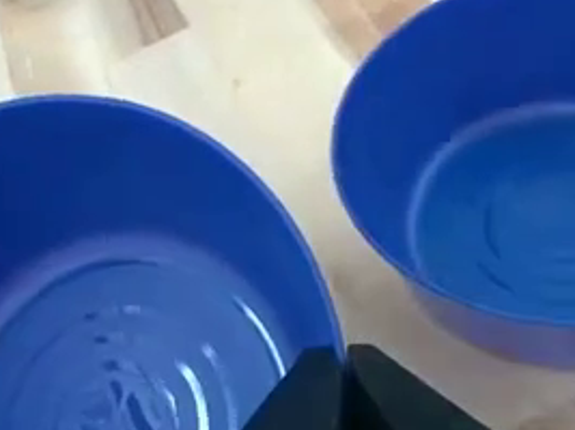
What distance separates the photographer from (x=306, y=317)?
11.9 centimetres

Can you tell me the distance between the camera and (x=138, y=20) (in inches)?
13.40

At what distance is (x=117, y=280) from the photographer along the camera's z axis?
0.489 ft

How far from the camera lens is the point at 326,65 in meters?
0.284

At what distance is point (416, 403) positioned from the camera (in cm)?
8.2

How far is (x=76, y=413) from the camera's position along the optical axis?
142 mm

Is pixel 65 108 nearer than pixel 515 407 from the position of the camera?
Yes

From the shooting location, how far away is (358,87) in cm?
20.2

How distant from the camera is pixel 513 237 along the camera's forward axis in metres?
0.215

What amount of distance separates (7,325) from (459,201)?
0.462 feet

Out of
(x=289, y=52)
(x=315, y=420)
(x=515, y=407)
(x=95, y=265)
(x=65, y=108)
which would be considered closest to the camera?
(x=315, y=420)

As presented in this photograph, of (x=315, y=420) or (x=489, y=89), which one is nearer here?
(x=315, y=420)

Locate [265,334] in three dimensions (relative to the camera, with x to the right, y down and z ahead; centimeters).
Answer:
(-0.4, 2.4, 13.6)

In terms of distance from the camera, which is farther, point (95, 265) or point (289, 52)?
point (289, 52)

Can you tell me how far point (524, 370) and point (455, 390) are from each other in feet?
0.063

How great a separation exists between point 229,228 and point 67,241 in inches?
1.57

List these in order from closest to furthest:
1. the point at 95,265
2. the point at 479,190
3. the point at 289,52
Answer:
the point at 95,265 < the point at 479,190 < the point at 289,52

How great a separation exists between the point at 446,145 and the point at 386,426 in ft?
0.540

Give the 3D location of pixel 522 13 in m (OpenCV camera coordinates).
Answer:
(0.071, -0.061, 0.215)

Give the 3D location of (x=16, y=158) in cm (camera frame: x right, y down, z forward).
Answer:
(-5.4, -1.1, 13.8)

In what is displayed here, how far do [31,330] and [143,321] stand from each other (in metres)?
0.026

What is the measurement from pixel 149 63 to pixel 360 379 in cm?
25.4

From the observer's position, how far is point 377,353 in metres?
0.100
